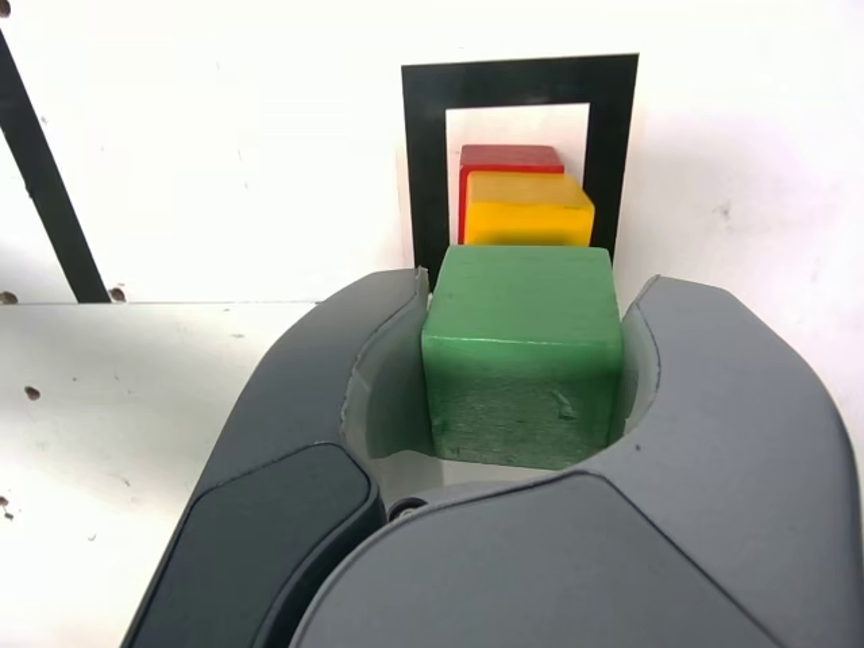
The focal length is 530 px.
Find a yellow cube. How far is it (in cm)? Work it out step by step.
Location: (510, 208)
Endpoints: (466, 208), (593, 209)
Size in the image = √((593 - 466)² + (209 - 208)²) = 127 px
Actual size ≈ 4.0 cm
Depth = focal length · actual size / size in the image = 530 · 4.0 / 127 = 16.7 cm
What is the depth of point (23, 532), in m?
0.392
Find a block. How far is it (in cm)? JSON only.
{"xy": [520, 340], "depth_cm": 10.1}
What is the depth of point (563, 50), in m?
0.214
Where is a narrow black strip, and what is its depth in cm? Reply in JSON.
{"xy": [64, 226], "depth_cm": 26.7}
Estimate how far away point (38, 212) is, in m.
0.264
